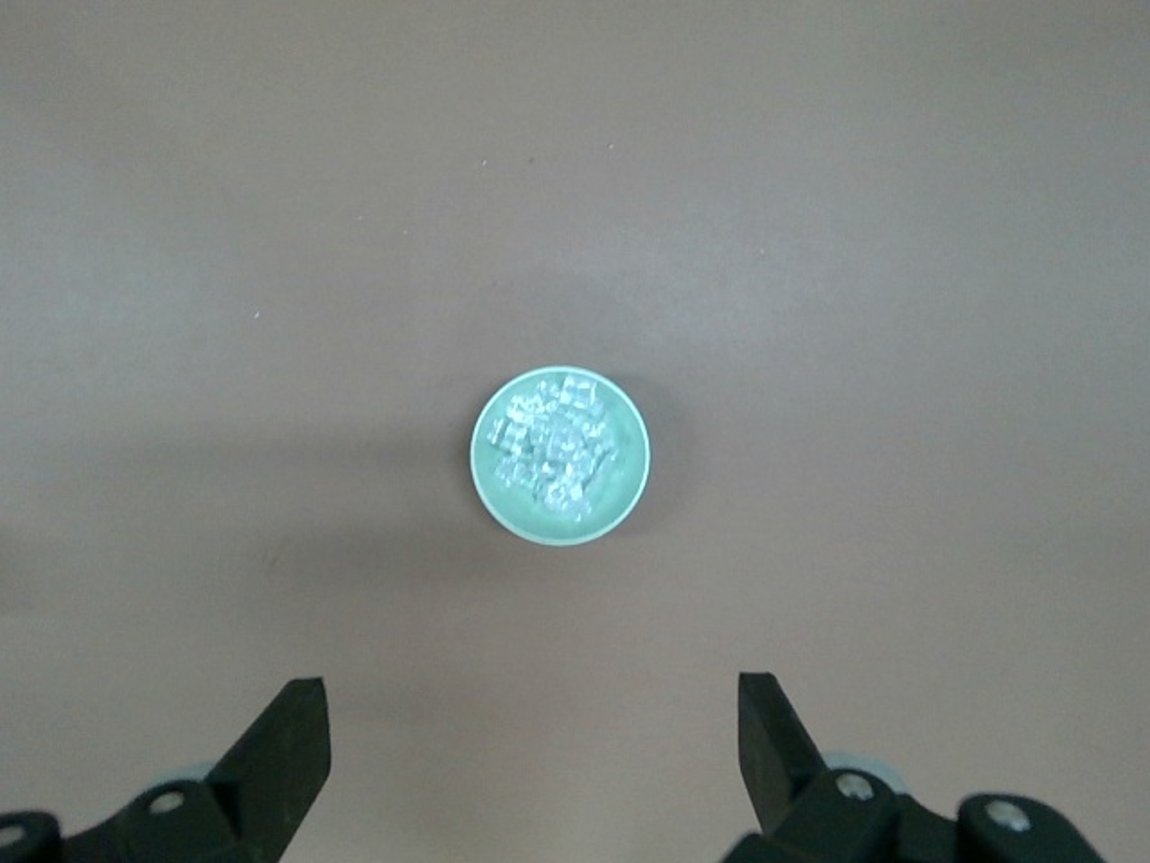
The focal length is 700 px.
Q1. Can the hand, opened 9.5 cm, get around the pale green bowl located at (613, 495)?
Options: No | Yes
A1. No

